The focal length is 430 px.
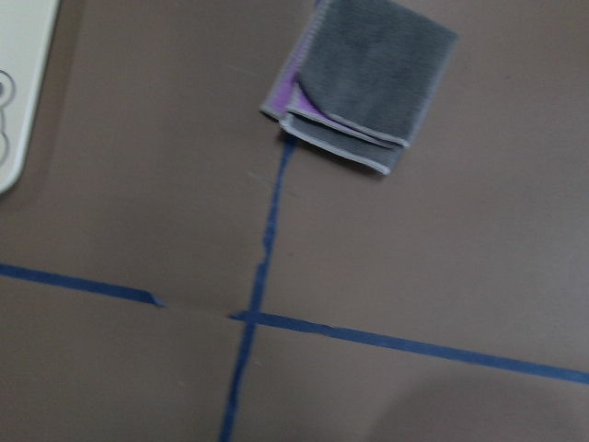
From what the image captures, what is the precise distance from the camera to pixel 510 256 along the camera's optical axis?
0.365 m

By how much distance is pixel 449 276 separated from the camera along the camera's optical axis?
36.3 centimetres

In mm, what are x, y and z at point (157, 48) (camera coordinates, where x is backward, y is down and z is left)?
(-365, -147, 118)

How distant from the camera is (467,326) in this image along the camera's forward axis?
36.1cm

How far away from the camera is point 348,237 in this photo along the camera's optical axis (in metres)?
0.362

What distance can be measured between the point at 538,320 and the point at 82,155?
0.412 meters

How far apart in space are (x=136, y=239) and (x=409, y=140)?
0.239 metres

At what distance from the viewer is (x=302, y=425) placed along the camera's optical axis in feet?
1.157

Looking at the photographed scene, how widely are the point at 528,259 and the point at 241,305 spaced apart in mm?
248

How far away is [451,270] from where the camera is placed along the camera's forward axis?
36.3 cm

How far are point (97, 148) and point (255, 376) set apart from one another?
23.3 centimetres

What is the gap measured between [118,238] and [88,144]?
0.084 meters

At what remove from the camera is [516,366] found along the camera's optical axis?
1.181ft

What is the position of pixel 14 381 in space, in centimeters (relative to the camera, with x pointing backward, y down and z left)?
(-34.8, 13.3, 23.2)

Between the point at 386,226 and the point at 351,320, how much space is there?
0.085m

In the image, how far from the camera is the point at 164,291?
35.5cm

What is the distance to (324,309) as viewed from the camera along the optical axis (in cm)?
35.8

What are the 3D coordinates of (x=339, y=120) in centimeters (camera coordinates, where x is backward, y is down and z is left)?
(-35.4, -8.3, -3.6)
